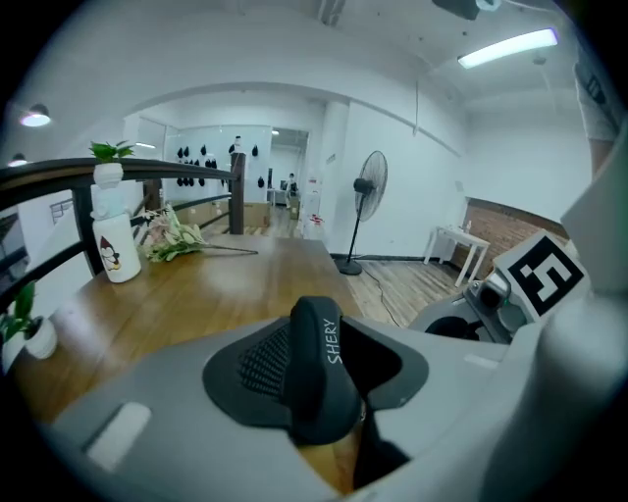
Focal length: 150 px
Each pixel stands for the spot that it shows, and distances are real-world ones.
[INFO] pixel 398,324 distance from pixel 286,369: 133 cm
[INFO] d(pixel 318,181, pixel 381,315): 231 cm
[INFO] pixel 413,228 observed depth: 207 cm
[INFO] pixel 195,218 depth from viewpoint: 254 cm
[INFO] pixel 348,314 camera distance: 23 cm
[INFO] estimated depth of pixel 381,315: 115 cm
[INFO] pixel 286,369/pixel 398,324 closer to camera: pixel 286,369
